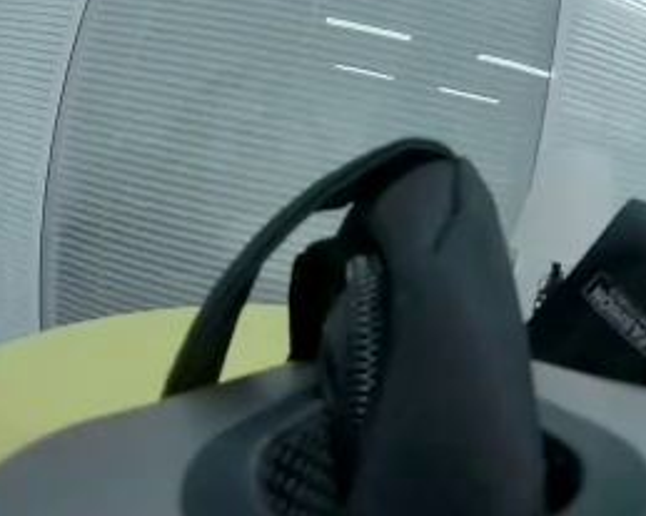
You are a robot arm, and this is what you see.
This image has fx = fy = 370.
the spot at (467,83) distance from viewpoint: 27 in.
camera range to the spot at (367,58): 27 in.
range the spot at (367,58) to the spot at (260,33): 9 in.
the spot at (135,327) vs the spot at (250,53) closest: The spot at (135,327).
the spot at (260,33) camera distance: 27 in.
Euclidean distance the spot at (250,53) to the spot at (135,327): 22 in.
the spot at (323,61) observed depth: 27 in.
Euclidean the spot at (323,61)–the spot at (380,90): 5 in.
